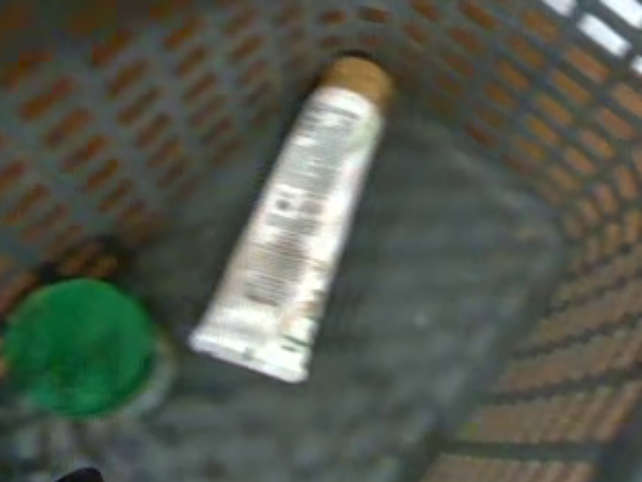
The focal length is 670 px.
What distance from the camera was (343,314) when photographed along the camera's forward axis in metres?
0.442

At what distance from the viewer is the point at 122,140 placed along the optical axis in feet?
1.204

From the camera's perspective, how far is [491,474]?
301 millimetres

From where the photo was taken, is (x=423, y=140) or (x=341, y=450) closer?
(x=341, y=450)

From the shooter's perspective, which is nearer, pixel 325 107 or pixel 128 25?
pixel 128 25

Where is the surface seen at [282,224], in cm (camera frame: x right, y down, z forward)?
(-2.2, -1.0, 43.1)

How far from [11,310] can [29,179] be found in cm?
8.9

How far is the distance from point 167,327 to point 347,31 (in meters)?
0.225

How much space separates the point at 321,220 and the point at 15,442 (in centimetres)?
21.5

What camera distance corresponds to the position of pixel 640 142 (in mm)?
350

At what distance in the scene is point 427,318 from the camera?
1.447 ft

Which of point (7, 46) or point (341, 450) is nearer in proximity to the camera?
point (7, 46)

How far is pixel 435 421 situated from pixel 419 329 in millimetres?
61

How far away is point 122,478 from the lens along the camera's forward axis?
0.408 metres

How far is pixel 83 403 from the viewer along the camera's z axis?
34.3cm

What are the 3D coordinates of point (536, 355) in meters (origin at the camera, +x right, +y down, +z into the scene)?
(0.127, 0.068, 0.376)

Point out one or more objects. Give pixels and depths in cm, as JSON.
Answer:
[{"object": "tube", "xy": [292, 224], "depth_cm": 43.0}, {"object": "green-lidded jar", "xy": [76, 343], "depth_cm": 35.2}]

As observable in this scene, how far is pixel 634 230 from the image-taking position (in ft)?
1.181
